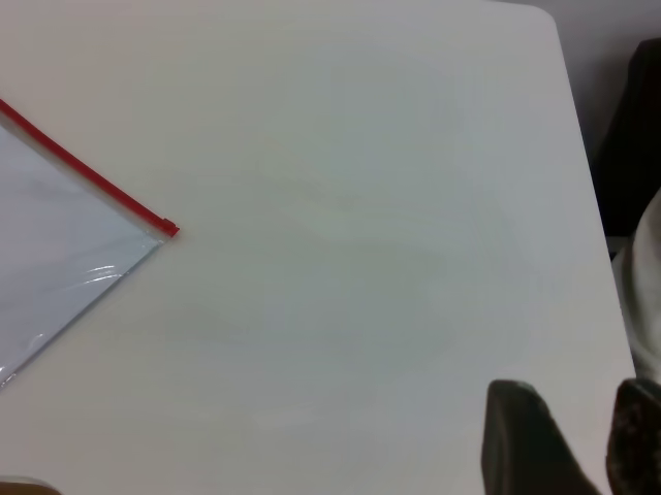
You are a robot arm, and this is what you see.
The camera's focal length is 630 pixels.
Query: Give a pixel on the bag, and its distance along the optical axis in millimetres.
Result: column 52, row 249, 527 millimetres
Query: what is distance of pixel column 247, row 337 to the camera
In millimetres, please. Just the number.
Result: 502
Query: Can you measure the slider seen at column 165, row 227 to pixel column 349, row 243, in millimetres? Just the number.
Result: 161
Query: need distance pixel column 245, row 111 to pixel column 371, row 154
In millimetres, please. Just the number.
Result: 133
